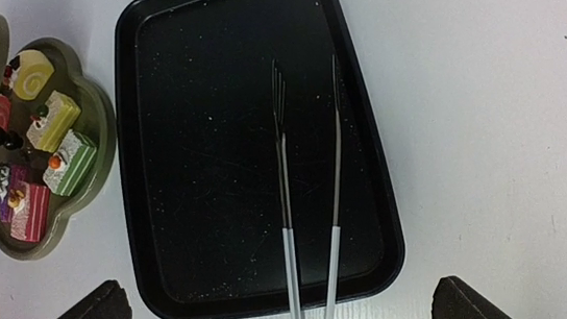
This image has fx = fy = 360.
- I want to know the distance between the gripper fingertips and the black rectangular tray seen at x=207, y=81.
A: 28.9 centimeters B: 6.1 centimeters C: 13.3 centimeters
- A
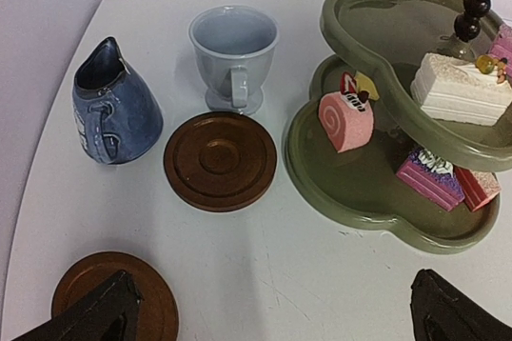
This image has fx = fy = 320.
- I want to know the distance between the gripper fingertips and the pink roll.
A: 15.2 centimeters B: 6.5 centimeters C: 9.9 centimeters D: 23.2 centimeters
- D
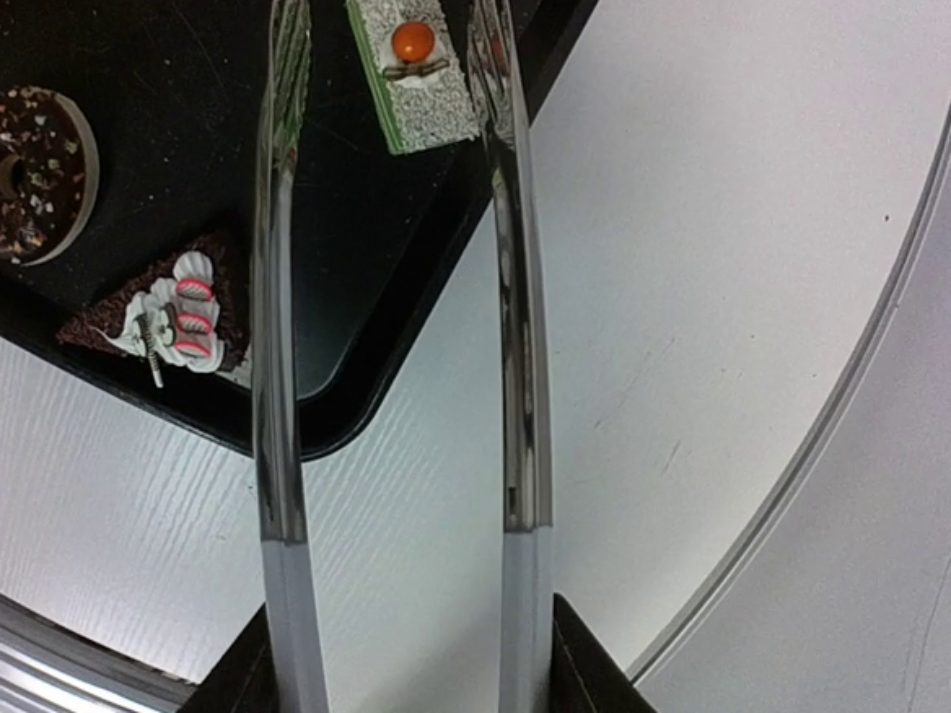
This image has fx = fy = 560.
- I want to know the distance between the gripper fingertips and the green cake seen at x=411, y=57.
A: 15.3 centimeters B: 29.8 centimeters C: 58.2 centimeters D: 113.7 centimeters
- A
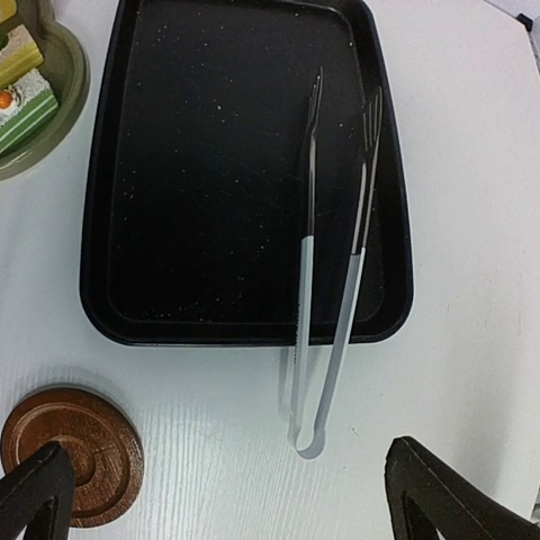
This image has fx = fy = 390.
- I want to know the distance between the gripper fingertips and the black tray seen at x=217, y=304.
A: 11.3 centimeters B: 7.0 centimeters C: 29.9 centimeters D: 18.4 centimeters
- D
